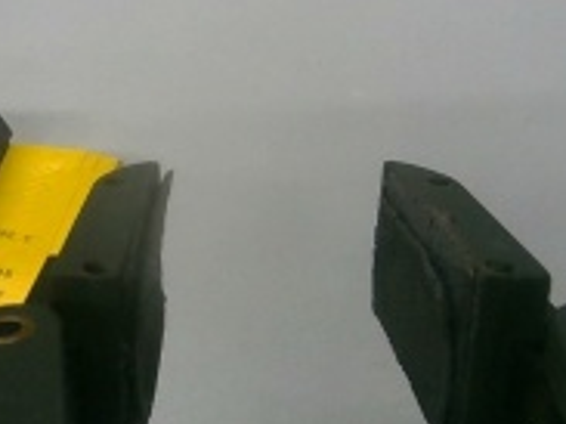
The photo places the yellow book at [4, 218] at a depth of 0.181 meters.
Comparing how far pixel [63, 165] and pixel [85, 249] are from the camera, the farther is pixel [63, 165].
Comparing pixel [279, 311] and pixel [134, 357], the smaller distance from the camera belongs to pixel [134, 357].
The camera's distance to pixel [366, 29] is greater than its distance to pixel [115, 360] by 0.138 meters.
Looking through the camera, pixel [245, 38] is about 0.222 meters away.
